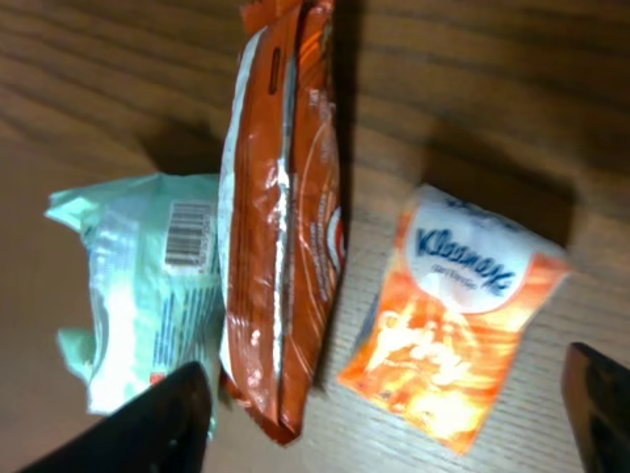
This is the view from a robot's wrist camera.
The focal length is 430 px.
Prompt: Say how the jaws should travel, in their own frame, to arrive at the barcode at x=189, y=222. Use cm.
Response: left 6.7 cm / up 1.1 cm / forward 6.9 cm

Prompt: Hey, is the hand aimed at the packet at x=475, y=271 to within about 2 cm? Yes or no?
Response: no

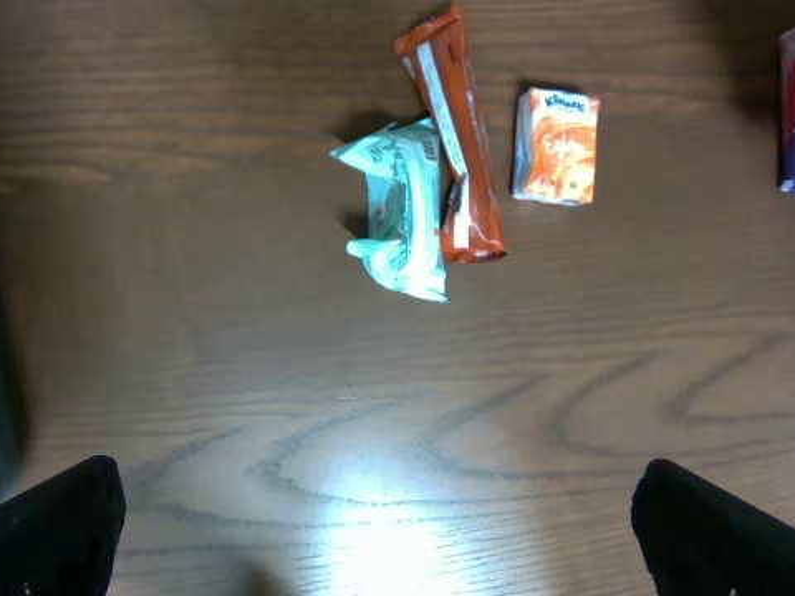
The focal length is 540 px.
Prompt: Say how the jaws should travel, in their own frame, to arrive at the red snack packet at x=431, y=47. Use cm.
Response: right 3.7 cm / up 6.6 cm / forward 33.2 cm

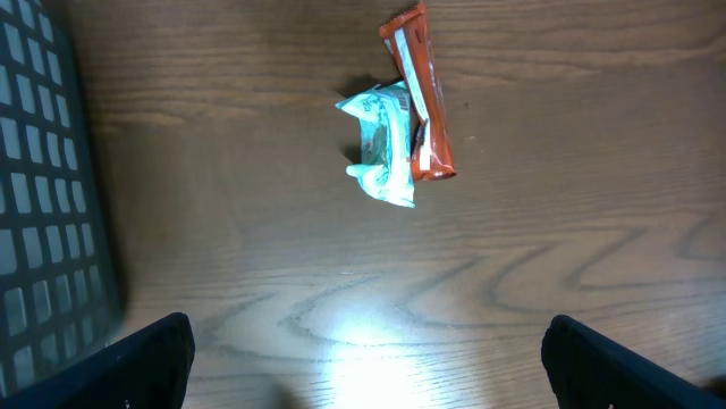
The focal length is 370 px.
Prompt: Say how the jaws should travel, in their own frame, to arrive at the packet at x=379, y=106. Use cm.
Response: right 1.3 cm / up 0.5 cm / forward 27.1 cm

